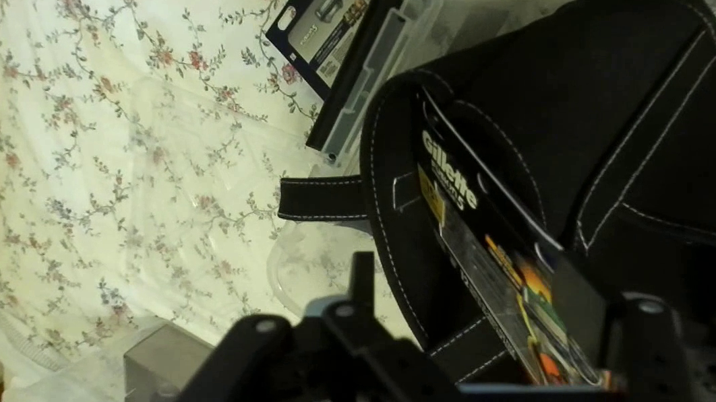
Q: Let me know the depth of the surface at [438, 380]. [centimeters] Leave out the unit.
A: 8.8
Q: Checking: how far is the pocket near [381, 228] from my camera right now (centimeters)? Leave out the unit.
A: 31.3
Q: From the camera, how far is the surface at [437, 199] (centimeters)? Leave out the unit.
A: 30.9
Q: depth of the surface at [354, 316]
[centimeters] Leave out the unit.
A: 12.0
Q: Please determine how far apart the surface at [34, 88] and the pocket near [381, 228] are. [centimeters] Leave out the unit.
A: 81.9
